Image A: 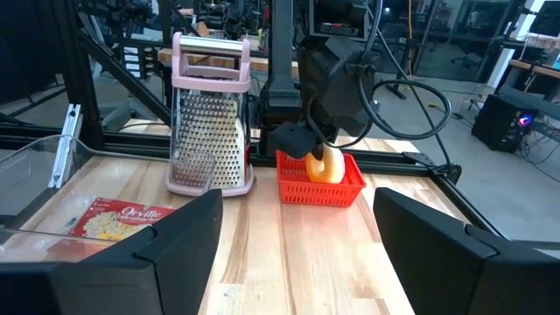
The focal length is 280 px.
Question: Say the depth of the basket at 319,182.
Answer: 0.51 meters.

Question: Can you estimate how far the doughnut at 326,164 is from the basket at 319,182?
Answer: 0.04 meters.

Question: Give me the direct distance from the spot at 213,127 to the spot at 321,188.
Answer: 0.21 meters.

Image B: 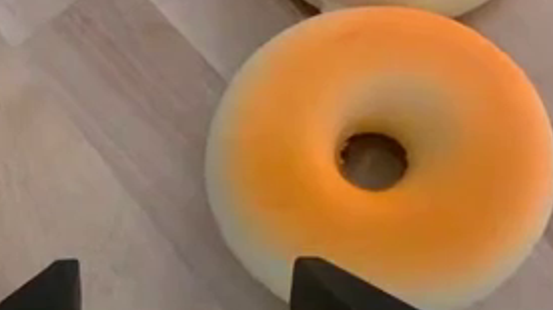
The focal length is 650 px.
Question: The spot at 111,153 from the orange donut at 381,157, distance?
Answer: 0.08 meters.

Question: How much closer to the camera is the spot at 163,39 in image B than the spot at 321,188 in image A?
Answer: 0.29 meters.

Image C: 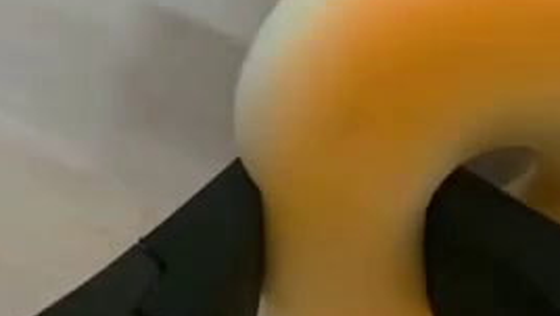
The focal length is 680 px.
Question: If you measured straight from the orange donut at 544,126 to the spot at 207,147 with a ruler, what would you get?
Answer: 0.08 meters.

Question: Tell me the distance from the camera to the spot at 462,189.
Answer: 0.09 meters.

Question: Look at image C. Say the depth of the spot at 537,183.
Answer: 0.10 meters.

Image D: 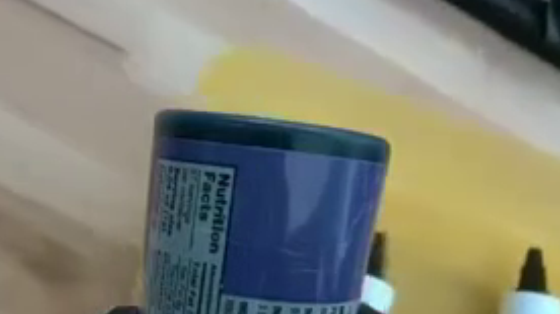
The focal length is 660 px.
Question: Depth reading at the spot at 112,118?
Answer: 0.32 meters.

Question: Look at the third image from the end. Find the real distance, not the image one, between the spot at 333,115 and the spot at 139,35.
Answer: 0.07 meters.

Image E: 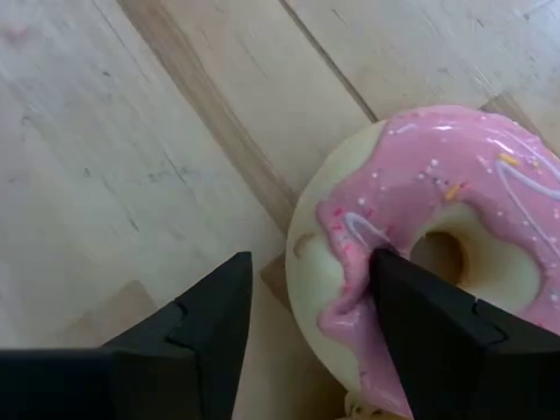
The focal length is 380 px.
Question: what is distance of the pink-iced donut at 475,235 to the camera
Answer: 0.10 meters.

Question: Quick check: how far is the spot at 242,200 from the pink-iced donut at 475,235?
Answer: 0.07 meters.

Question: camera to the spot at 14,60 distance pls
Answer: 0.12 meters.

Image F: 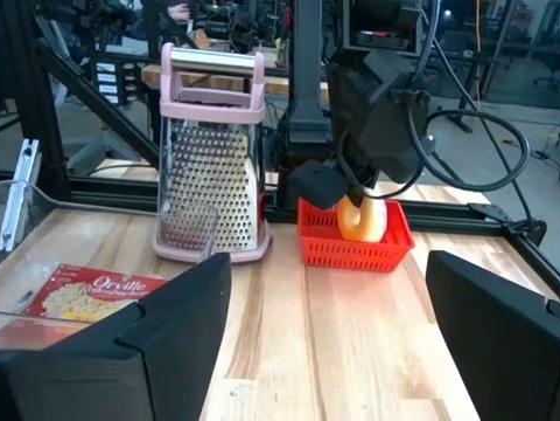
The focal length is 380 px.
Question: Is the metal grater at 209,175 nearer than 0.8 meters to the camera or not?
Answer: Yep.

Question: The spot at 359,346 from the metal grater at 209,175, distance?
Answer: 0.26 meters.

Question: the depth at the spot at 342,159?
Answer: 0.42 meters.

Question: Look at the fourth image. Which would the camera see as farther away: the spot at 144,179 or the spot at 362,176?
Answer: The spot at 144,179.

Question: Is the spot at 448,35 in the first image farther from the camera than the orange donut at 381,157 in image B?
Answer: Yep.

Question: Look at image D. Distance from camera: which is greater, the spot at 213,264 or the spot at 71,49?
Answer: The spot at 71,49.

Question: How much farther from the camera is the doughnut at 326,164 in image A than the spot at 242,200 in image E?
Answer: 0.37 meters.

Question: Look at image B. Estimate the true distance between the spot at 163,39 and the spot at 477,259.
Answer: 0.11 meters.

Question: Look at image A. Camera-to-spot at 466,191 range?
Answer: 2.27 meters.

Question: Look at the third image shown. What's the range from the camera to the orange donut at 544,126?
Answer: 0.09 meters.

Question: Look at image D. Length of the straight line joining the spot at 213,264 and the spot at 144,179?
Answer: 0.24 meters.

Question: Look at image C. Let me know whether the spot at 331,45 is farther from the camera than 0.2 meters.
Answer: Nope.

